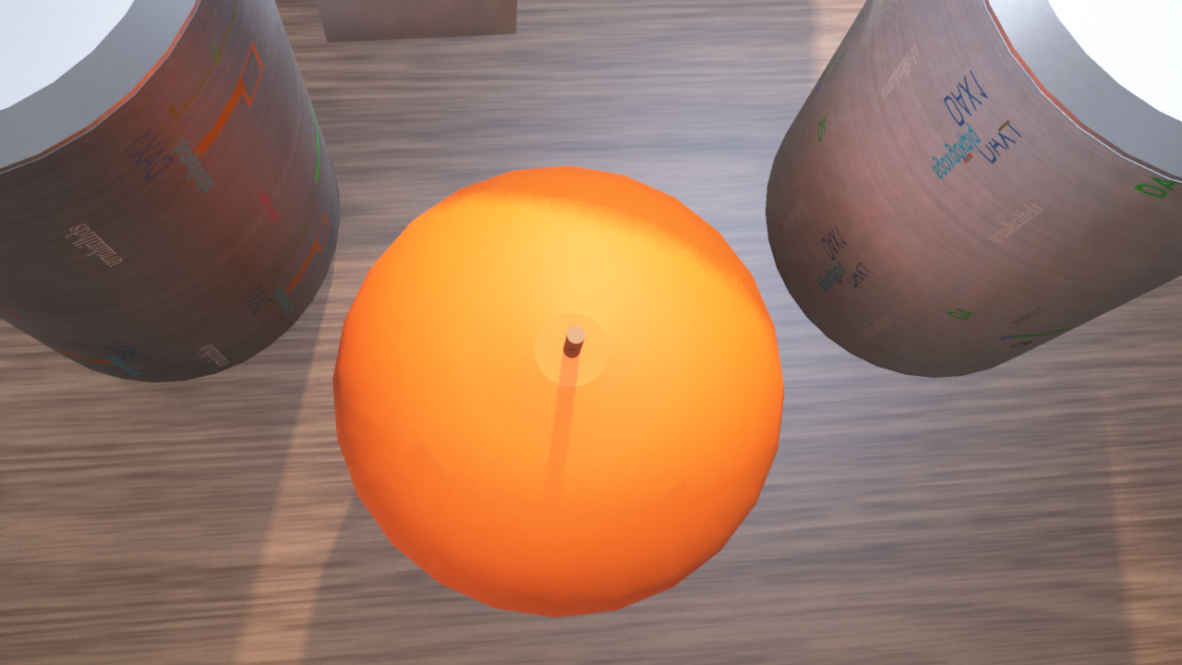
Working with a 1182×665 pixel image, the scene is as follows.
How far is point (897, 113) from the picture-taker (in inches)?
7.09

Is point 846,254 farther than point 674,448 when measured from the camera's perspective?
Yes

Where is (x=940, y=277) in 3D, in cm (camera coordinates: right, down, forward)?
(5.4, -0.9, 20.1)

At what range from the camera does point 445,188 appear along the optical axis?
0.261 meters

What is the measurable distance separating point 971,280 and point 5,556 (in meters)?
0.178

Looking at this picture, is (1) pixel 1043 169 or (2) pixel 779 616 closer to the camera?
(1) pixel 1043 169

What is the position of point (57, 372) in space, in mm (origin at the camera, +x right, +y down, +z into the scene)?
(-102, 8, 247)

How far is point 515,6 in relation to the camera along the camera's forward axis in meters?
0.256

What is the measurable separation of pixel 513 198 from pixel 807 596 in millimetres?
102

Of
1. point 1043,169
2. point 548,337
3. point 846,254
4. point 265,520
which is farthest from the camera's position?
point 265,520

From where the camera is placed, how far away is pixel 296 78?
0.199 meters

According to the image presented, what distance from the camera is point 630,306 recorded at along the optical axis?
188mm

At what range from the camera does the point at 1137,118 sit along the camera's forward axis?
0.142 meters

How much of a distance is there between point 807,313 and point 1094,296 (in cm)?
7.2

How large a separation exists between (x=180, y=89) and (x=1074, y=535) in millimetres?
191

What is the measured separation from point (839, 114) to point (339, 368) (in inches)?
3.49

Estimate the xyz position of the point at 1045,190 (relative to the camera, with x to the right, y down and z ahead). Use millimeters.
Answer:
(56, -18, 161)

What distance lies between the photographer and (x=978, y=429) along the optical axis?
25.8 centimetres

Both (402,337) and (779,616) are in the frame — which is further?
(779,616)

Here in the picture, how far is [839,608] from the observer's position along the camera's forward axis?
0.815ft

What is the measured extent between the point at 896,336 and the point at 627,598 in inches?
2.81

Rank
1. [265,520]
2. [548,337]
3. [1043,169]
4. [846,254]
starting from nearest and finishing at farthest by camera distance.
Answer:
[1043,169], [548,337], [846,254], [265,520]

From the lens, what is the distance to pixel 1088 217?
0.530 ft
